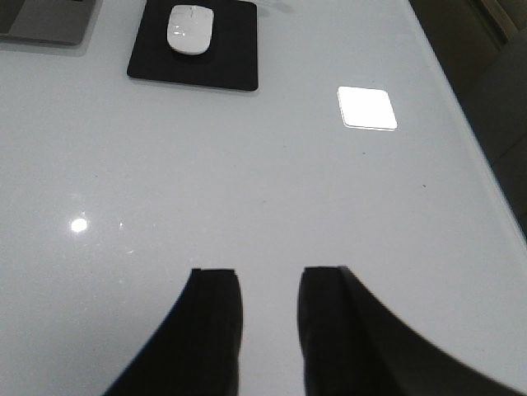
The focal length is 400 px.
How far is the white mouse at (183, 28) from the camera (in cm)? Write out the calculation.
Real span ~ 5.6 cm
Opposite edges: (168, 27), (210, 32)
Span in the image = sqrt((210 - 168)**2 + (32 - 27)**2) = 42 px
Distance = focal length * real span / span in the image = 400 * 5.6 / 42 = 53.3 cm
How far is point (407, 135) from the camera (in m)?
0.52
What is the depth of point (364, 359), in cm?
7.8
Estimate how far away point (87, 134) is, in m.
0.44
